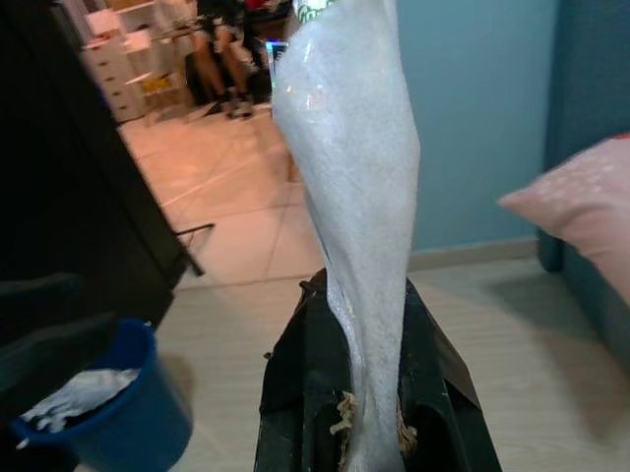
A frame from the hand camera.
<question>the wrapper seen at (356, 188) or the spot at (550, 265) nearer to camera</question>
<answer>The nearer one is the wrapper seen at (356, 188).</answer>
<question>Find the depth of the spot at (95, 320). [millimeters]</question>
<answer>I'd say 176 mm.</answer>
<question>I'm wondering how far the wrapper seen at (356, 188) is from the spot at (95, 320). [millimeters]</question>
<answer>roughly 160 mm</answer>
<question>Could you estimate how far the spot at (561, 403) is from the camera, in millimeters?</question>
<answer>I'd estimate 838 mm.</answer>
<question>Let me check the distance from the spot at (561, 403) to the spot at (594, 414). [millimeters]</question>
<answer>Close to 58 mm.</answer>
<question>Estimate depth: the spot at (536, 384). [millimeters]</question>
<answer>About 874 mm.</answer>
